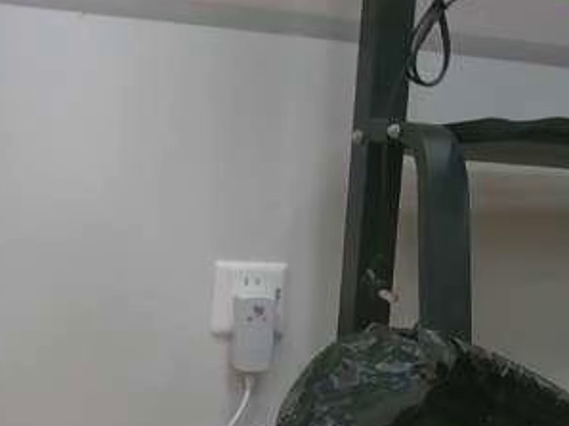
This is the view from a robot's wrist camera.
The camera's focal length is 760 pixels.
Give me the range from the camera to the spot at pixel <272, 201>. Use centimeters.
Roughly 87.1 cm.
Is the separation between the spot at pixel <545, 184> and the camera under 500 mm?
Nope.
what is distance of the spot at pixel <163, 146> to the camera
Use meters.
Roughly 0.829 m.
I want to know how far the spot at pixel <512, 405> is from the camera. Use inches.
Roughly 11.5 in.
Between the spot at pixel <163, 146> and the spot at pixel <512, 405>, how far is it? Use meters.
Roughly 0.600 m.
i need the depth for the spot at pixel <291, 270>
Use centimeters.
Roughly 88.2 cm.
